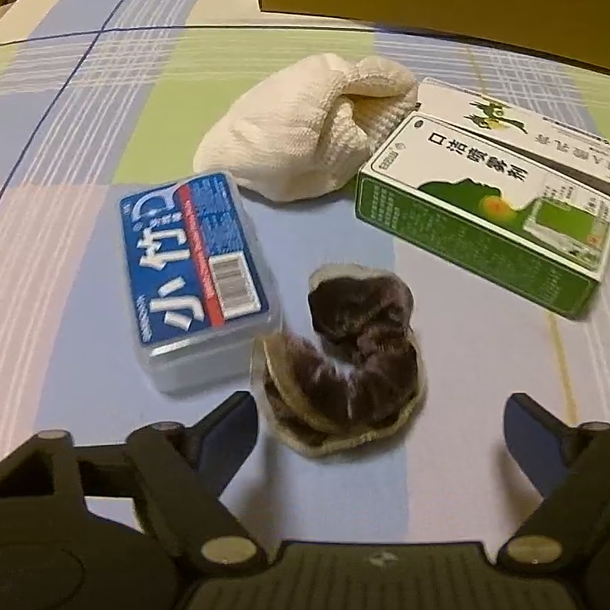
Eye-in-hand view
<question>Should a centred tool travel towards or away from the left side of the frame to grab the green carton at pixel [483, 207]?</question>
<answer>away from</answer>
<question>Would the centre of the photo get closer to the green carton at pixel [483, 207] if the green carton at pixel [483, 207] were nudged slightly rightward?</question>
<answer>no</answer>
